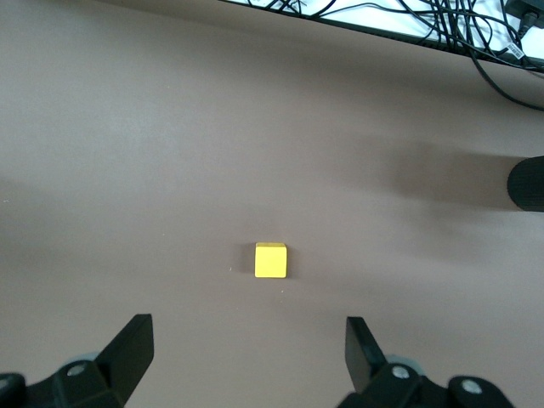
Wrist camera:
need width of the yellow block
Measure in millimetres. Around 49 mm, I'd say.
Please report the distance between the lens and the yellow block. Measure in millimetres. Estimated at 526 mm.
